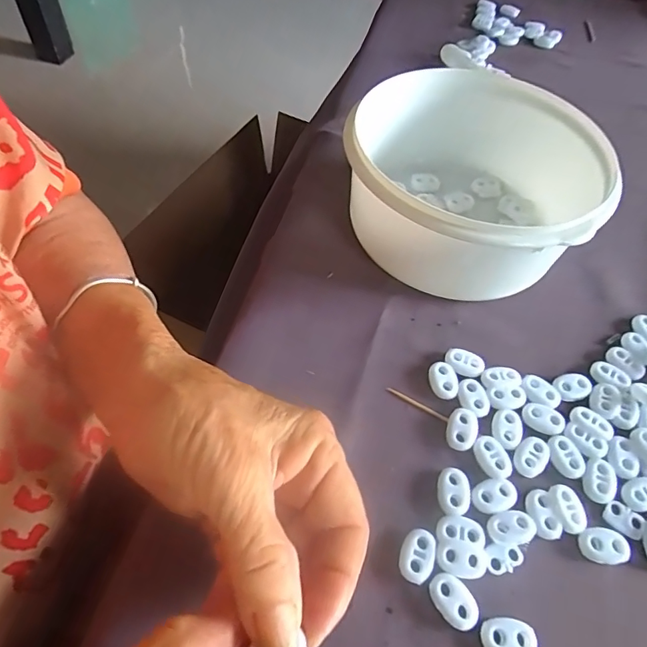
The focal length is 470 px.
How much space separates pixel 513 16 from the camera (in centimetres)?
56.1

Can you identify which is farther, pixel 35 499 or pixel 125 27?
pixel 125 27

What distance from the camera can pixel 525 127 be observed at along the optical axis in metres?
0.331

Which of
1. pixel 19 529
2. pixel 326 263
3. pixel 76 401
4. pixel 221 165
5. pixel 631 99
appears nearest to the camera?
pixel 19 529

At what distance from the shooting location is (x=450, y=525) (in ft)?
0.745

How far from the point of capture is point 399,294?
0.309 m

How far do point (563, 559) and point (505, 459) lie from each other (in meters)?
0.050

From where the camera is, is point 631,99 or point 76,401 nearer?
point 76,401

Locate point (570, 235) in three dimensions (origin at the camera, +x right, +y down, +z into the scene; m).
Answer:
(0.130, -0.047, 0.248)

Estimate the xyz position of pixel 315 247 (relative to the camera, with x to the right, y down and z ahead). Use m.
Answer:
(-0.006, -0.053, 0.325)

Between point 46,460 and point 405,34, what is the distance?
56.9 cm

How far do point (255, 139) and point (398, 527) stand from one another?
2.237 ft

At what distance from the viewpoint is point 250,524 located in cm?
15.4

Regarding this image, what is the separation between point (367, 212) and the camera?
282 millimetres

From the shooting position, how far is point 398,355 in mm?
284

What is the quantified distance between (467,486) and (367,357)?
0.288 ft

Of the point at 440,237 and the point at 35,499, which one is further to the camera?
the point at 440,237

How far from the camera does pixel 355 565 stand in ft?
0.572

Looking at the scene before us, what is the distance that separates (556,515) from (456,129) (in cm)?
26.7

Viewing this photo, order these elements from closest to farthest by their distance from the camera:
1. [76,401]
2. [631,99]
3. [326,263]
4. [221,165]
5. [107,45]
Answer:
[76,401]
[326,263]
[631,99]
[221,165]
[107,45]

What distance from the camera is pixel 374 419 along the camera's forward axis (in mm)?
263

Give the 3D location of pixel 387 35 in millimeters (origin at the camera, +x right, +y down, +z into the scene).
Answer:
(76, -341, 547)

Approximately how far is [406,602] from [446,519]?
0.132ft
